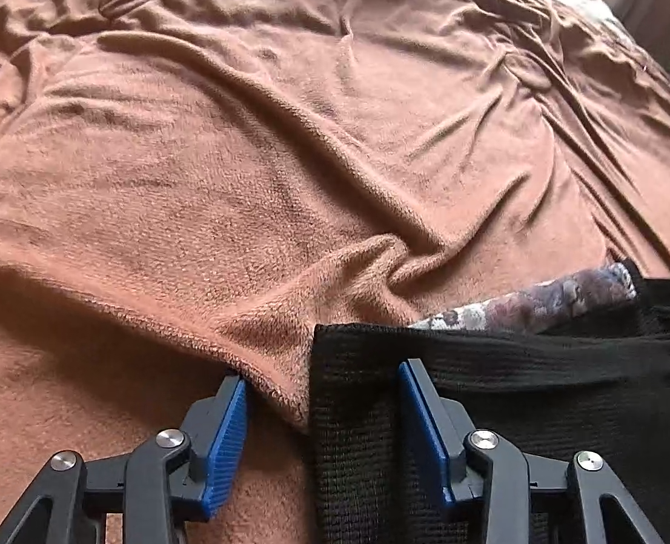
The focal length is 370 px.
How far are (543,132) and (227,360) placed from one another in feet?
0.924

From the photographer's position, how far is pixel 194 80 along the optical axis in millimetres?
191

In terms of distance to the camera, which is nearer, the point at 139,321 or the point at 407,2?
the point at 139,321

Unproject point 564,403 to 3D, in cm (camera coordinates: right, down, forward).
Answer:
(9.1, 5.2, 12.1)

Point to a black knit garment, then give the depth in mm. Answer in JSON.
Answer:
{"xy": [593, 432], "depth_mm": 118}

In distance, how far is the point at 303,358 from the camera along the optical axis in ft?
0.397

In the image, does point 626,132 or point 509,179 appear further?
point 626,132

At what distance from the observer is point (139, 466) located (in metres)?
0.063

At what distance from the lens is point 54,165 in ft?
0.474

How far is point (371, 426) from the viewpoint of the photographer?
0.359ft

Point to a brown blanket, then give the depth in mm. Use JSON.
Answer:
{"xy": [212, 165], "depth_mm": 162}

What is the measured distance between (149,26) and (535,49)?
37.2cm

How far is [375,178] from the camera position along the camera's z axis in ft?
0.555

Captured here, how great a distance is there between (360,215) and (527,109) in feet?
0.692

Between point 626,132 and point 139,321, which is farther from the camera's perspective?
point 626,132

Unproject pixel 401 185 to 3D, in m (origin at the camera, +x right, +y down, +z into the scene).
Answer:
(0.033, -0.043, 0.178)

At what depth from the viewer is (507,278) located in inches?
6.54

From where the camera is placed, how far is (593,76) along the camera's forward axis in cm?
33.0

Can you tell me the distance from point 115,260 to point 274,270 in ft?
0.212
